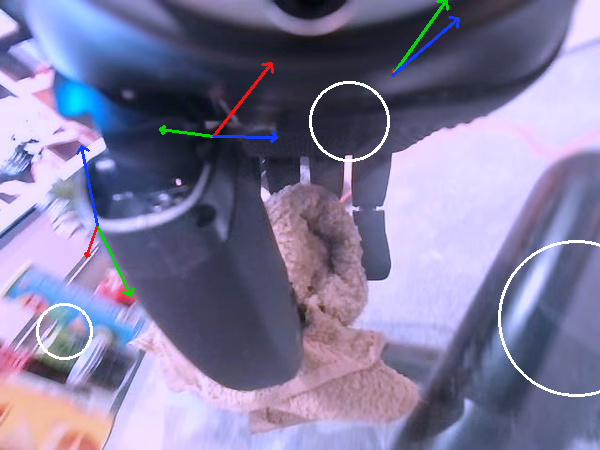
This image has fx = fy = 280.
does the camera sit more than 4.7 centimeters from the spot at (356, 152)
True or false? true
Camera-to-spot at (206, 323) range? Around 6.4 centimeters.
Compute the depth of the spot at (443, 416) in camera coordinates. Looks like 11.6 centimeters.
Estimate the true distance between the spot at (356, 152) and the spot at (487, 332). About 10.8 centimeters, straight-line.
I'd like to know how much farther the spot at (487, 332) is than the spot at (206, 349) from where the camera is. 5.4 centimeters more distance.
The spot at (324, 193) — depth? That's 9.4 centimeters.
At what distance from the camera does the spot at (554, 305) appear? 11.4 centimeters from the camera.
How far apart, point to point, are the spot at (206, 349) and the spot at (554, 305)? roughly 13.4 centimeters
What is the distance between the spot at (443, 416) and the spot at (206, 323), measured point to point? About 11.0 centimeters apart.
